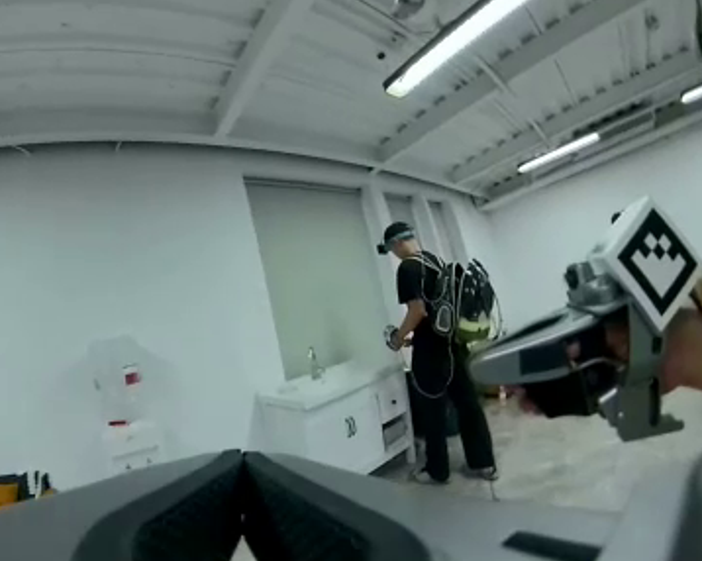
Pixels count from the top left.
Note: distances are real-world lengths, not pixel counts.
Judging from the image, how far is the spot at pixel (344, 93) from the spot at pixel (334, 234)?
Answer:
~136 cm.
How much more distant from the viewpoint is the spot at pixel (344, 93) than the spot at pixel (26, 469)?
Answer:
~164 cm.
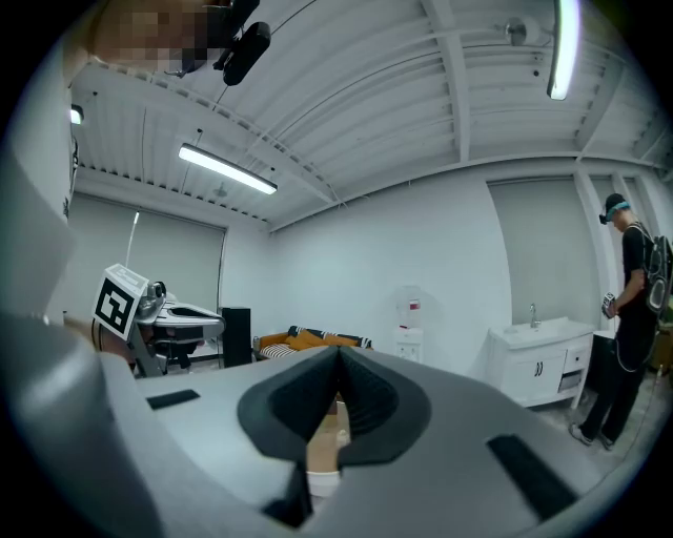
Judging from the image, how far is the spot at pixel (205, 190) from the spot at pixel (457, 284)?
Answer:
~414 cm.
